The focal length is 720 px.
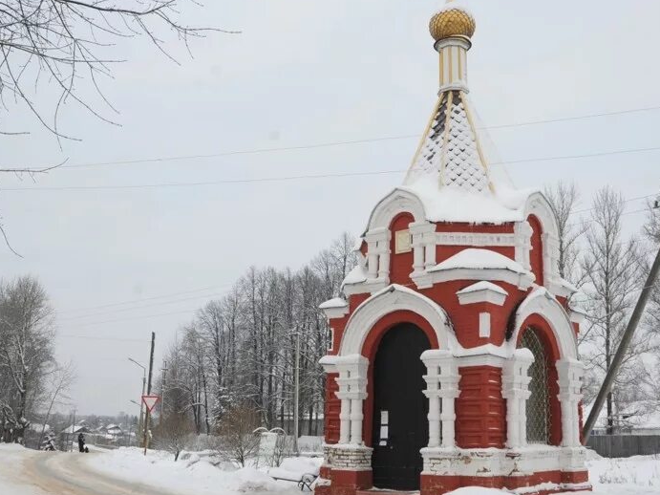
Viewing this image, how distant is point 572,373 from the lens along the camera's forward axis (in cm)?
1546

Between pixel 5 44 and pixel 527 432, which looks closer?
pixel 5 44

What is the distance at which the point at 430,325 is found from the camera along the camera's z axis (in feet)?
46.2

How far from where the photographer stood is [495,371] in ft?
44.3

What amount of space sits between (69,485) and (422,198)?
10110 mm

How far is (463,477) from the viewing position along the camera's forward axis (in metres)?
13.0

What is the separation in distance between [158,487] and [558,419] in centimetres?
917

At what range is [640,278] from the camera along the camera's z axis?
30190 mm

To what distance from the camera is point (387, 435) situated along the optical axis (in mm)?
14813

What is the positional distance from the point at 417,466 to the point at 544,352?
3837 millimetres

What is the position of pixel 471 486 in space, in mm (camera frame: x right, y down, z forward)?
(2320, 3909, 11726)

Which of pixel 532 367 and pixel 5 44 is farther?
pixel 532 367

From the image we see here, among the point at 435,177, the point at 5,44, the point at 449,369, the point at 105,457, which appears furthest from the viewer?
the point at 105,457

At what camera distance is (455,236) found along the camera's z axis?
14.7 m

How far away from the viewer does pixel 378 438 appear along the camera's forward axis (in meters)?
15.0

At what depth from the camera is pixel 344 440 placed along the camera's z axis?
14813 millimetres

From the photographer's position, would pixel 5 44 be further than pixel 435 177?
No

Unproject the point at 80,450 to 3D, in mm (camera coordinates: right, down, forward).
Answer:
(-12250, 9999, 35986)

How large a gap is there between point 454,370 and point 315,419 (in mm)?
37101

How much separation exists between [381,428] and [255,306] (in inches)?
1503

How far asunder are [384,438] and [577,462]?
167 inches

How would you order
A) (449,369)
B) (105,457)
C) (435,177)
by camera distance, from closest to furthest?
(449,369), (435,177), (105,457)

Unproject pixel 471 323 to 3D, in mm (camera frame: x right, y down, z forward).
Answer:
(2714, 1452, 13650)
